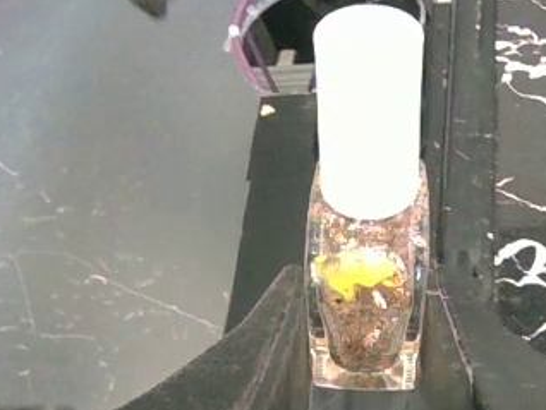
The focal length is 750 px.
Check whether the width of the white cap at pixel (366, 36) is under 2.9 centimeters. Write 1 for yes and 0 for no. 1
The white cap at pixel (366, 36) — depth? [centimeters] 10.0 centimeters, roughly.
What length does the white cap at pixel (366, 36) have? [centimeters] Looks like 3.2 centimeters.
